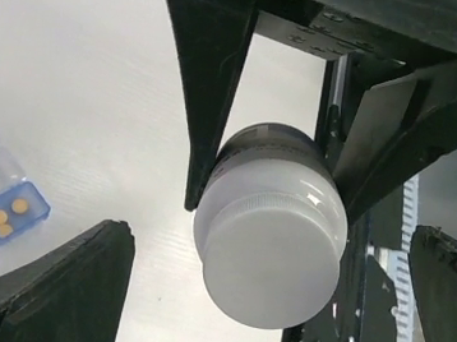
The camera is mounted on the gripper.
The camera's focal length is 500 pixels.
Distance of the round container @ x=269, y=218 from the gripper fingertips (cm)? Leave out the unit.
1.4
